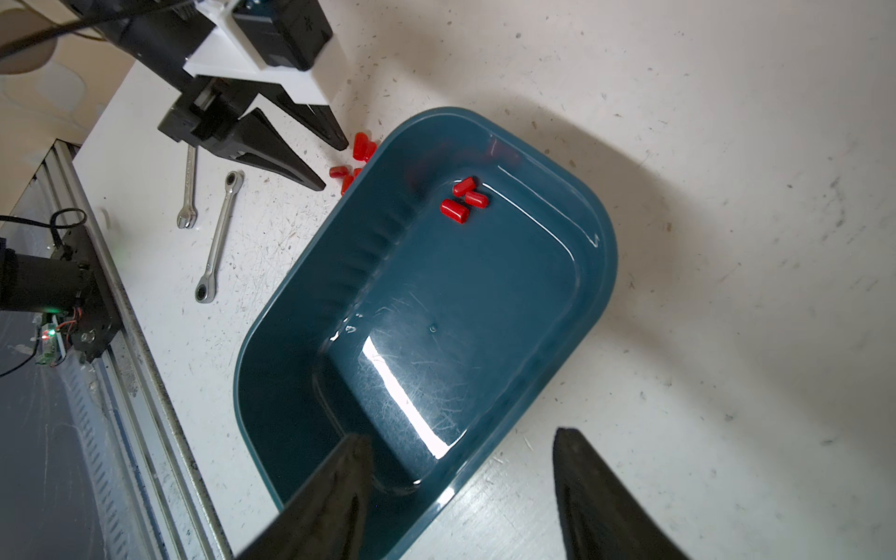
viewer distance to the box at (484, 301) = 23 centimeters
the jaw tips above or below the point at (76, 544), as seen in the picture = above
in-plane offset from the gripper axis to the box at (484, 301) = 2 centimeters to the right and 3 centimeters down
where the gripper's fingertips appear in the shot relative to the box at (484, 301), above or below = below
